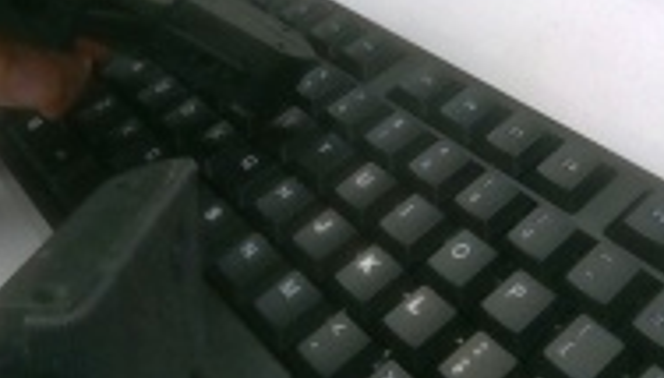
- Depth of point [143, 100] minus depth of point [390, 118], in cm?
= 3.6
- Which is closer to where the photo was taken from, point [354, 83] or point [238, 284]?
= point [238, 284]
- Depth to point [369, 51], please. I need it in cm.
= 25.4
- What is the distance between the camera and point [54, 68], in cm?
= 21.6
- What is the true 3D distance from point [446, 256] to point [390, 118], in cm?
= 5.5
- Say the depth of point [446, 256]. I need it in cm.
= 19.3
